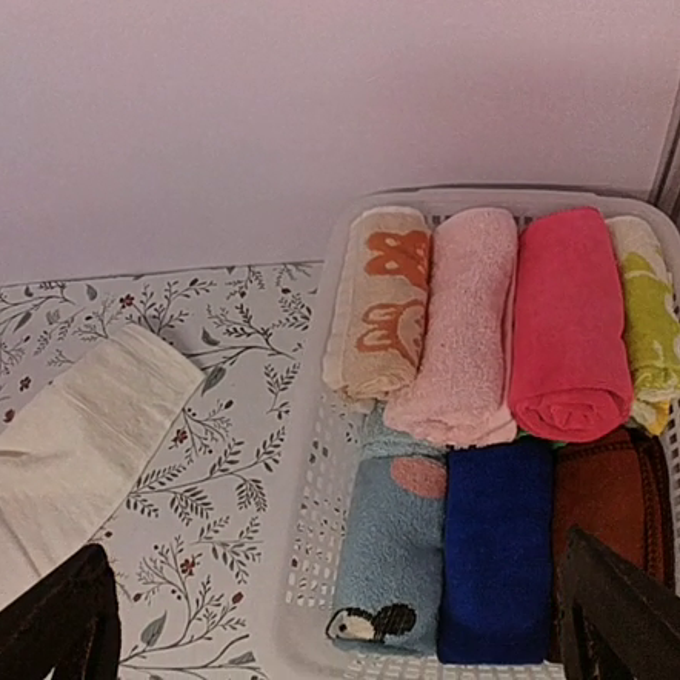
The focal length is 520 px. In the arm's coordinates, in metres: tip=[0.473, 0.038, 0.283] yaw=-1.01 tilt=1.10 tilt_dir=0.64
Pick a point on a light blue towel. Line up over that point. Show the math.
Light blue towel: pixel (388, 580)
Where the gripper would land: (402, 620)
Error right in the picture ≈ -0.007 m
Error up in the picture ≈ 0.025 m
Picture right, in the arm's axes = (cos(yaw), sin(yaw)) = (cos(-1.01), sin(-1.01)) = (0.532, -0.847)
Picture up, in the arm's axes = (-sin(yaw), cos(yaw)) = (0.847, 0.532)
Move = error right × picture right + error up × picture up = -0.007 × (0.532, -0.847) + 0.025 × (0.847, 0.532) = (0.017, 0.019) m
New position = tip + move = (0.473, 0.038) + (0.017, 0.019) = (0.490, 0.057) m
Distance to move = √(0.017² + 0.019²) = 0.025 m
Lined up before the move (within 0.02 m)? 0.025 ≥ 0.02, so no
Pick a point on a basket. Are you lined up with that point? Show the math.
Basket: pixel (296, 579)
Where the gripper would land: (402, 620)
Error right in the picture ≈ -0.056 m
Error up in the picture ≈ 0.026 m
Picture right, in the arm's axes = (cos(yaw), sin(yaw)) = (cos(-1.01), sin(-1.01)) = (0.532, -0.847)
Picture up, in the arm's axes = (-sin(yaw), cos(yaw)) = (0.847, 0.532)
Move = error right × picture right + error up × picture up = -0.056 × (0.532, -0.847) + 0.026 × (0.847, 0.532) = (-0.008, 0.061) m
New position = tip + move = (0.473, 0.038) + (-0.008, 0.061) = (0.465, 0.099) m
Distance to move = √((-0.008)² + 0.061²) = 0.062 m
Lined up (within 0.02 m)? 0.062 ≥ 0.02, so no
